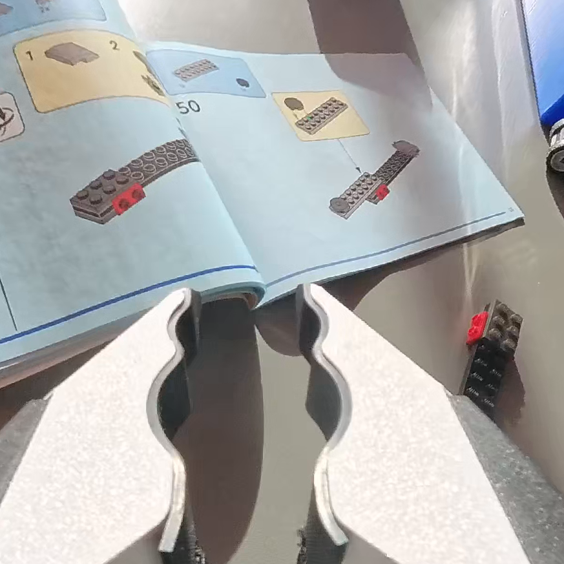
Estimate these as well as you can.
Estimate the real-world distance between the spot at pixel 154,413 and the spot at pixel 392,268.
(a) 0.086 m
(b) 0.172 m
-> (b) 0.172 m
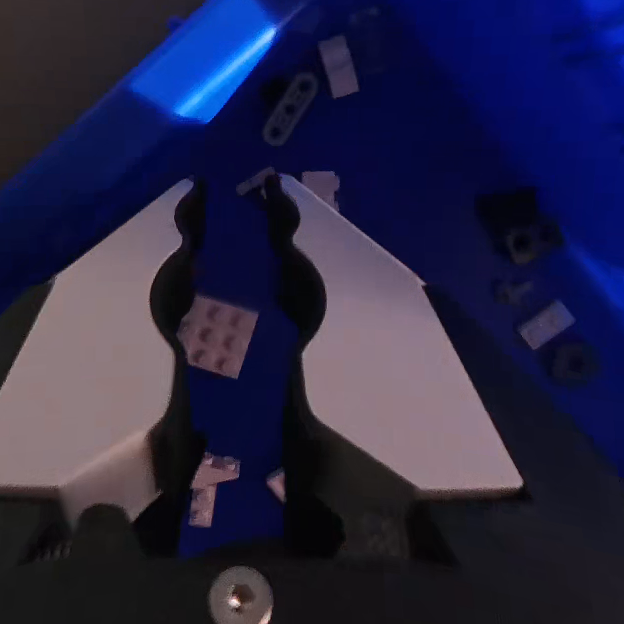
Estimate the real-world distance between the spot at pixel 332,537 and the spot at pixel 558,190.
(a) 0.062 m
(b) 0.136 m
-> (b) 0.136 m
